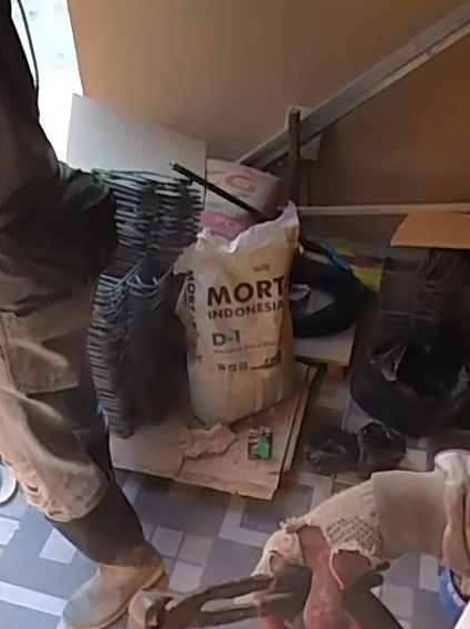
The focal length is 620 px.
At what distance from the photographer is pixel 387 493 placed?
0.479 meters

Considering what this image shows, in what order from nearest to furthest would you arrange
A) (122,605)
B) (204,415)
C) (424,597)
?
(424,597) < (122,605) < (204,415)

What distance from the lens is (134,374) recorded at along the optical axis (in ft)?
5.173

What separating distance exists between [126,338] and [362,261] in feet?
4.087

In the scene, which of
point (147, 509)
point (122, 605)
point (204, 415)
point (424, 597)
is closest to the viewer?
point (424, 597)

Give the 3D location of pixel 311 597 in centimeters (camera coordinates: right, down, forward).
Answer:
(5.7, 21.1, 44.3)

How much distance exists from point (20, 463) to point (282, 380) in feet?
2.727

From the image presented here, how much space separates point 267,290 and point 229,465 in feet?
1.579

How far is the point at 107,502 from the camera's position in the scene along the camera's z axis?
4.233ft

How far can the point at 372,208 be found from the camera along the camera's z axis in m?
2.466

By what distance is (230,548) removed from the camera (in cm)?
154.6

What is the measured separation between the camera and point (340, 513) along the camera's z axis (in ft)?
1.549

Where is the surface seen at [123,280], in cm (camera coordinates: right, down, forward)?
(-25.2, -7.4, 142.1)

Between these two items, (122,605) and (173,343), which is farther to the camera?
(173,343)

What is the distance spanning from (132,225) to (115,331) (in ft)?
0.824

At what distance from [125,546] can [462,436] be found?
44.85 inches

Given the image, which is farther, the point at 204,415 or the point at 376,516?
the point at 204,415

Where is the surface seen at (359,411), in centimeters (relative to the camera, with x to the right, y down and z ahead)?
(39.5, 30.7, 193.9)

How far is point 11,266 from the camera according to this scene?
0.871m

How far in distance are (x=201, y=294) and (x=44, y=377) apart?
0.629 metres

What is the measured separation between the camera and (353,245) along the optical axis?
2.582 meters

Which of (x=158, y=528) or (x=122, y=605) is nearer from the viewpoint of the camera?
(x=122, y=605)

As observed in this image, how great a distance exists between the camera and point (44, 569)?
1492 mm
